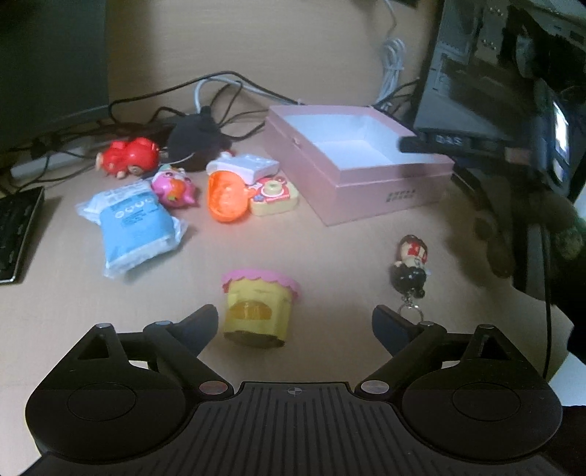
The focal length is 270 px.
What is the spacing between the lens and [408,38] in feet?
1.30

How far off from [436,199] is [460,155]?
15.1 cm

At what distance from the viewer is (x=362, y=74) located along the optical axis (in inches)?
17.38

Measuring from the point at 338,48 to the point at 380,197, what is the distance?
31.4 centimetres

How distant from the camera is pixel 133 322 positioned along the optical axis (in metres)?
0.17

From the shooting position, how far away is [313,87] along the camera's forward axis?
1.444 ft

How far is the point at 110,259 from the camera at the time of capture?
174 mm

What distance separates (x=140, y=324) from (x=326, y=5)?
0.51m

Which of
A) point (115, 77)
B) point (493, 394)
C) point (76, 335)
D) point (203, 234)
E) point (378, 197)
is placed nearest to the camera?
point (493, 394)

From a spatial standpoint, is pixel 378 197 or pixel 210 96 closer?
pixel 378 197

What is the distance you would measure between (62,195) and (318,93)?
0.45m

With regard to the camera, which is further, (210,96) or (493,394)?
(210,96)

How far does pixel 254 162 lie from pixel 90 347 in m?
0.26

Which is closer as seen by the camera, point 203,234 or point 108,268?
point 108,268

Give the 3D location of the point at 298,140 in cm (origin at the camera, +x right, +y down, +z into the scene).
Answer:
(0.2, -11.1, 29.2)

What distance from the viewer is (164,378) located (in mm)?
59

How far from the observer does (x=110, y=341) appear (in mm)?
71

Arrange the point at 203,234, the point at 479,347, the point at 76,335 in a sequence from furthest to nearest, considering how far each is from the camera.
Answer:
the point at 203,234 > the point at 76,335 > the point at 479,347

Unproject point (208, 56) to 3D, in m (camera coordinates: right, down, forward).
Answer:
(-0.139, -0.293, 0.351)

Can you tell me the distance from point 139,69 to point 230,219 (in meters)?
0.33

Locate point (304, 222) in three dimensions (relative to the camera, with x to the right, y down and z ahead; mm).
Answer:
(8, -18, 279)

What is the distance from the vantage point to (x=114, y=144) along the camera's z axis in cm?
28.2

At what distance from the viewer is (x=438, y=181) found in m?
0.31
